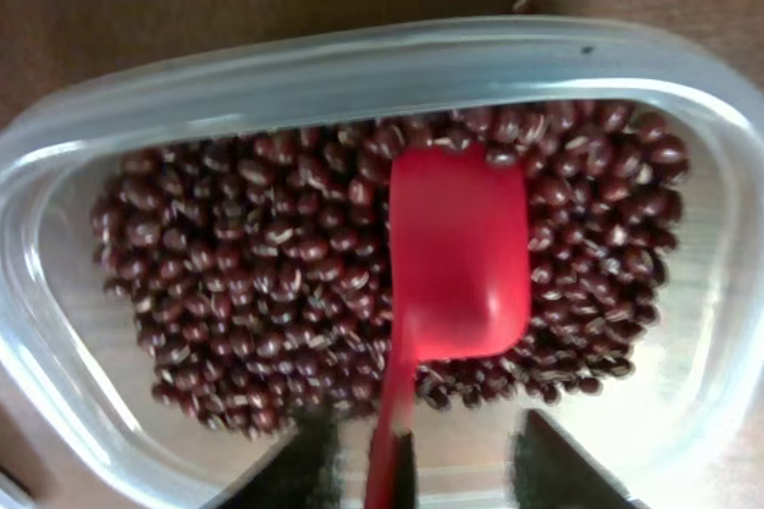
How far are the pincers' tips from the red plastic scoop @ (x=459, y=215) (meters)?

0.044 m, roughly.

